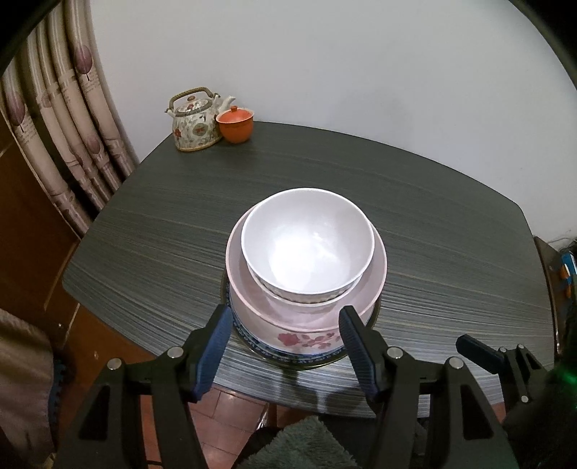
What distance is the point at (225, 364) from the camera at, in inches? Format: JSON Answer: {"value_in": 8.9}
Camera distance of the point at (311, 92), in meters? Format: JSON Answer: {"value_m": 0.418}
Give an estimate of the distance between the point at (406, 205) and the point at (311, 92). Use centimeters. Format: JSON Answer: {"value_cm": 32.8}
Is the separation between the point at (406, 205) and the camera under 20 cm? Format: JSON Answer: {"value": false}
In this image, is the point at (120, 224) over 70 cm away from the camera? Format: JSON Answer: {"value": false}
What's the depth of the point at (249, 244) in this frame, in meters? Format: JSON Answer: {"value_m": 0.181}
